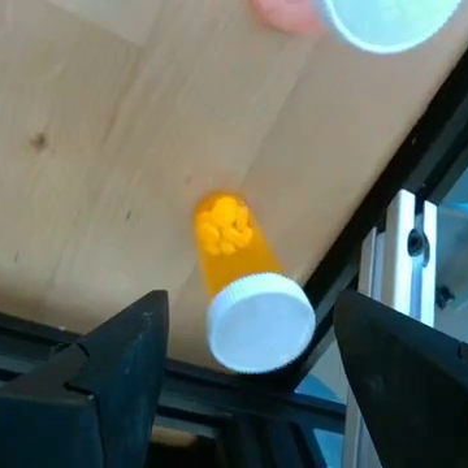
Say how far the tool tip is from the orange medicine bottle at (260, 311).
It measures 11 millimeters.
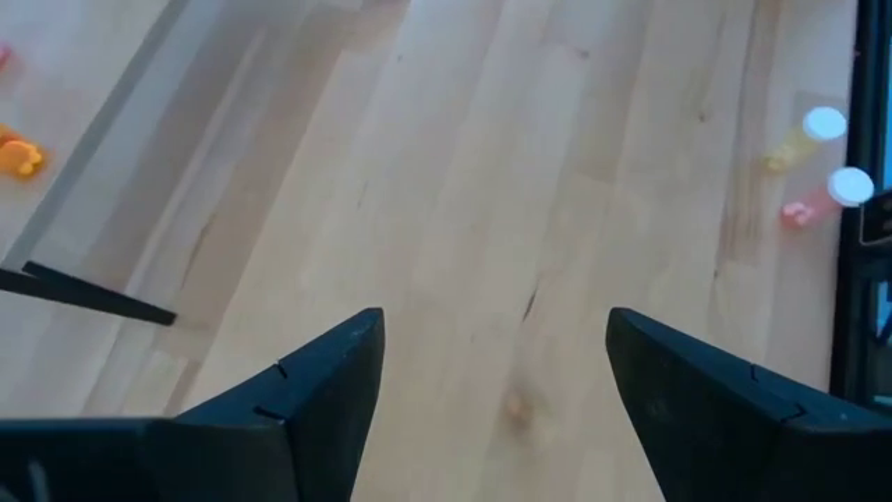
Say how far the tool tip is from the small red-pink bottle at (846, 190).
It measures 356 millimeters.
